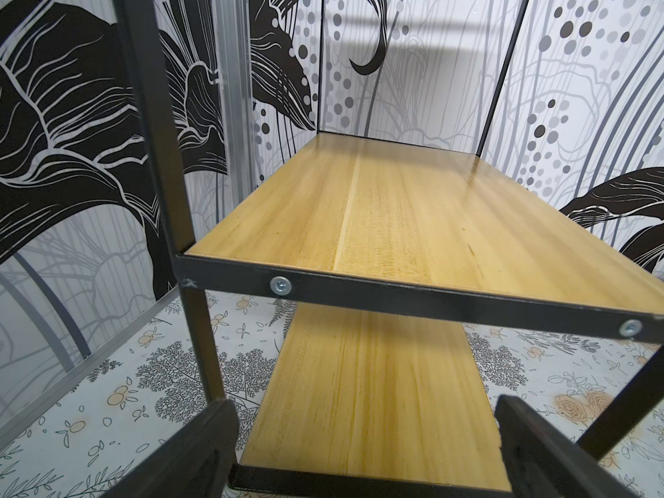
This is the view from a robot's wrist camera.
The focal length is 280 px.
Q: Is point (x=383, y=155) nearer to the camera than point (x=382, y=37), or the other way round?
A: point (x=383, y=155)
Q: what is distance of point (x=472, y=373) to the camera
Roughly is fine.
A: 26 centimetres
Q: Please tell me whether point (x=494, y=480) or point (x=185, y=390) is farther from the camera.
A: point (x=185, y=390)
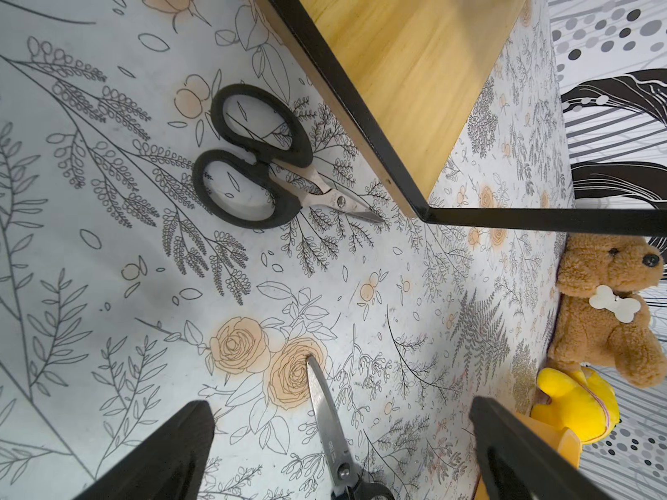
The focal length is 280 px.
Q: Is point (x=660, y=475) nearer to the camera than point (x=218, y=403), or the other way round?
A: point (x=218, y=403)
Q: what is distance of point (x=512, y=193) to the camera
Roughly is fine.
A: 32 centimetres
Q: Please tell me whether point (x=472, y=377) or point (x=324, y=315) is farther from the camera.
A: point (x=472, y=377)
